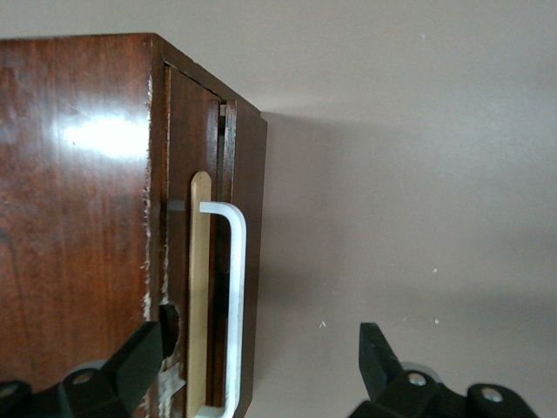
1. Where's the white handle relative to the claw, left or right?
Left
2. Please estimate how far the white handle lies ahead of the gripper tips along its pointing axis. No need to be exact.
67 millimeters
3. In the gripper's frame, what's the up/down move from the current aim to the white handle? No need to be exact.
Up by 58 millimeters
